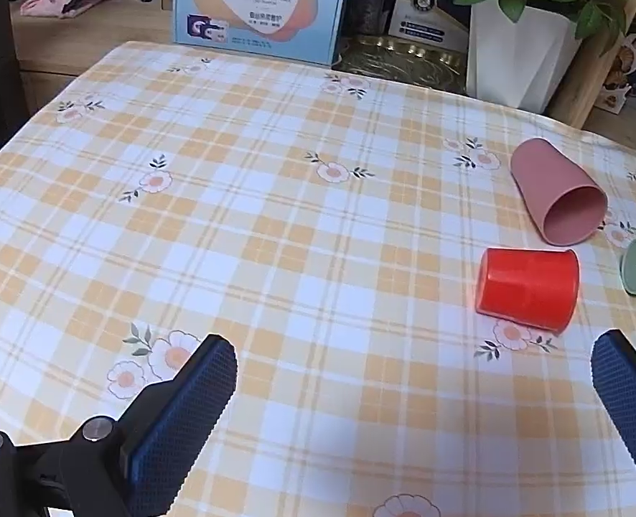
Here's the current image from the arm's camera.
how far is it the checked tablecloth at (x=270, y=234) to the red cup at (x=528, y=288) 7.8 inches
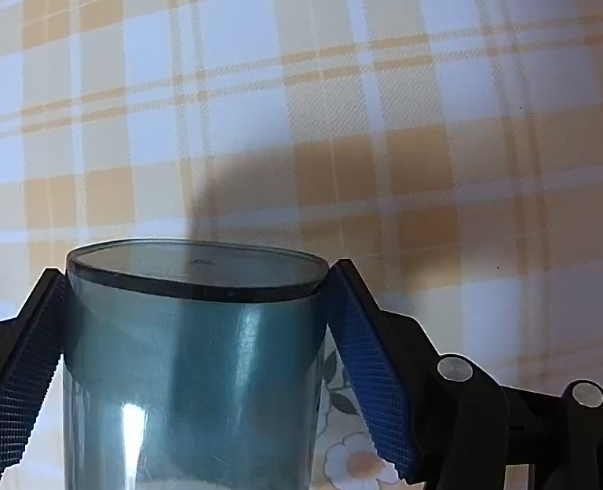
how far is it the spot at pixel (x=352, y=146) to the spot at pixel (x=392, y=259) 1.4 inches
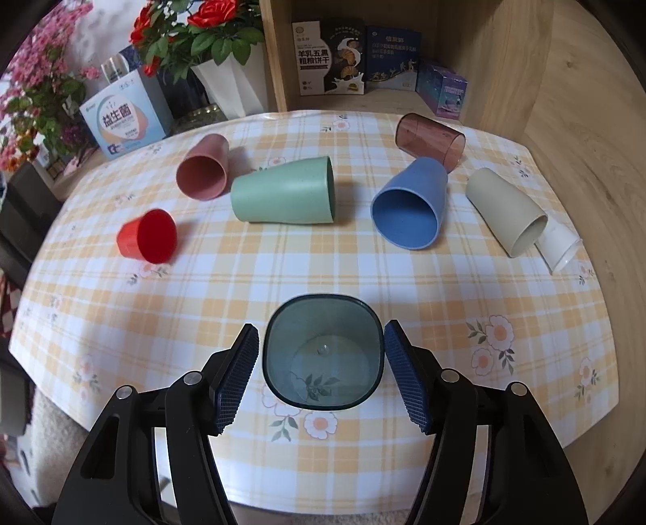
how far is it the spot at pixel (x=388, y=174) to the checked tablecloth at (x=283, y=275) 8.0 inches
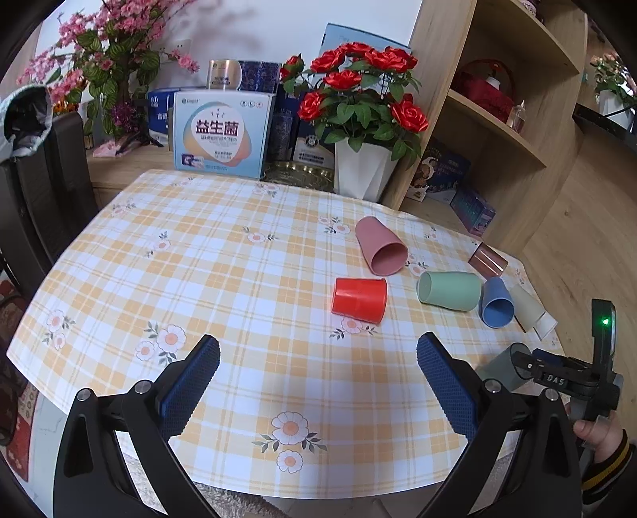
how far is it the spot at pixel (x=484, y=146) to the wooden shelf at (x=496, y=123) 16.8 inches
